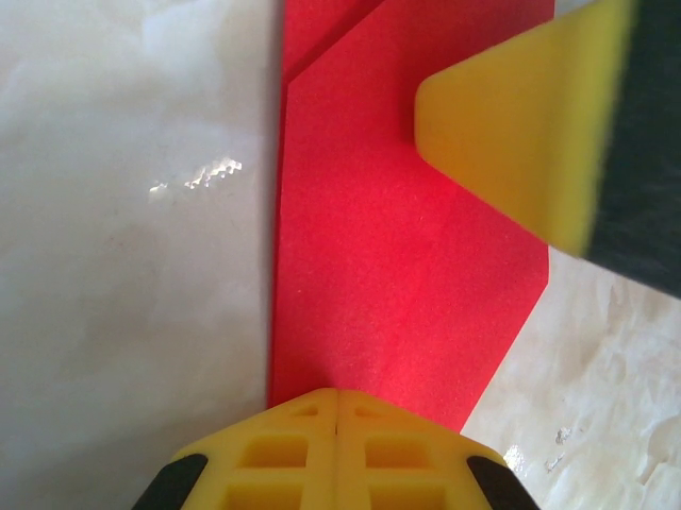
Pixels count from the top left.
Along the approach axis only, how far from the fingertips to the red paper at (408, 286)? 1.8 cm
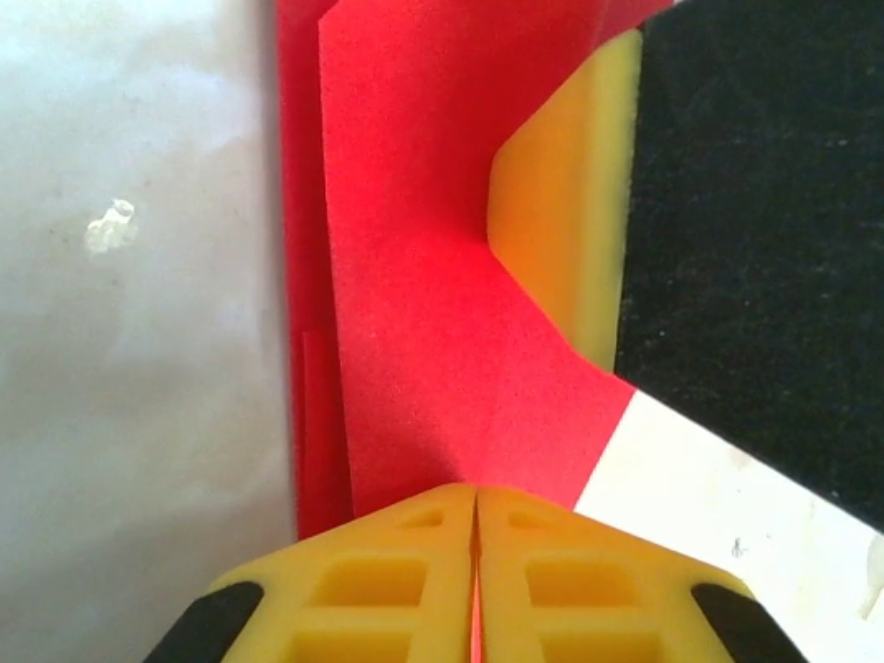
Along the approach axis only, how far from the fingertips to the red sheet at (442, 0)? 4.1 cm
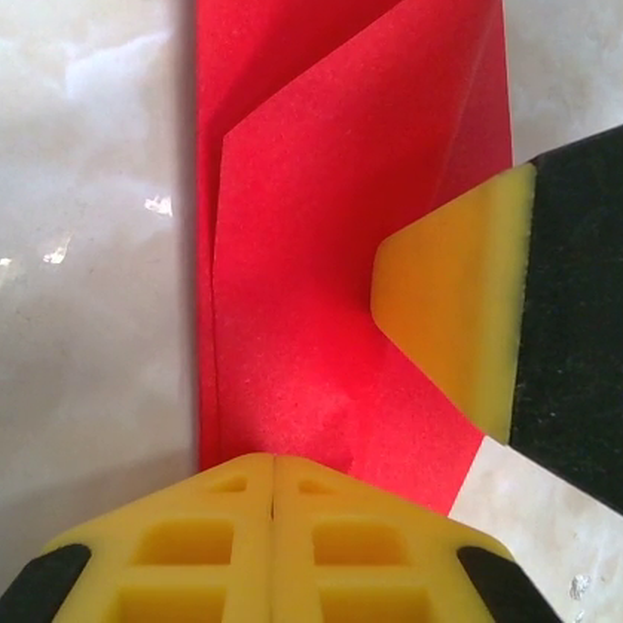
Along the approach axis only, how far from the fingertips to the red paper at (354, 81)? 4.8 cm
